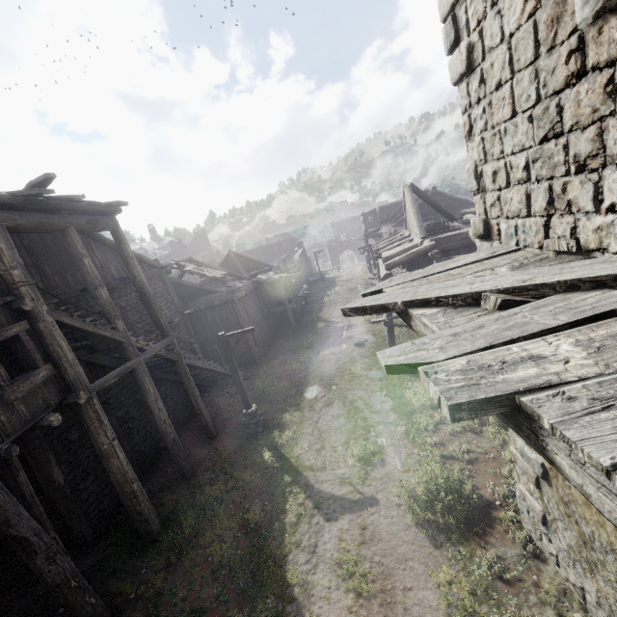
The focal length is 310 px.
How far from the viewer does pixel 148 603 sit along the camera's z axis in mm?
7543

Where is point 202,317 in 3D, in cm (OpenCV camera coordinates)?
(-737, 64, 2153)

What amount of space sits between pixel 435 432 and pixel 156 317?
11556 millimetres

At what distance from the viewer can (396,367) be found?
7.54 feet

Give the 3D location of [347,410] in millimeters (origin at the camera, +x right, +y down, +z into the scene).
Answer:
(1674, 4361, 13227)

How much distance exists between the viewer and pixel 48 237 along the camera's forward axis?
11.4m

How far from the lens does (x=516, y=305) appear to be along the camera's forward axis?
8.52ft

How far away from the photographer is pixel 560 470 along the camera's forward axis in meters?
1.38

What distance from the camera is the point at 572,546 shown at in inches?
203

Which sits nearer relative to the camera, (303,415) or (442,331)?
(442,331)

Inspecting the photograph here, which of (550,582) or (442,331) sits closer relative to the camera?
(442,331)

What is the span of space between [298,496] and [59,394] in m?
7.15

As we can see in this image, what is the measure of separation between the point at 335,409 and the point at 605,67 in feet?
41.9

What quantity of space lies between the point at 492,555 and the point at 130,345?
38.0 feet

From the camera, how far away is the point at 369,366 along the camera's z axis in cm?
1655

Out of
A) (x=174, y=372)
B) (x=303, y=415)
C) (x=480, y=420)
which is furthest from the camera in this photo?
(x=174, y=372)

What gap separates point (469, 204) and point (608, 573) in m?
31.5

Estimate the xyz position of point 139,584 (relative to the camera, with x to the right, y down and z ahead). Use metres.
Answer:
(-4.45, 7.27, 8.12)

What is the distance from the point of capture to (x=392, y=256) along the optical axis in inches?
671

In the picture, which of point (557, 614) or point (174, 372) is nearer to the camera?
point (557, 614)

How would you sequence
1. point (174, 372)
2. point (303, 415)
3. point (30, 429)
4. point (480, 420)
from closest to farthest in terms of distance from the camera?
1. point (30, 429)
2. point (480, 420)
3. point (303, 415)
4. point (174, 372)

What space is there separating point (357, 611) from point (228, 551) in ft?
12.7

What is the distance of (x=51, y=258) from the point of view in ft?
36.9
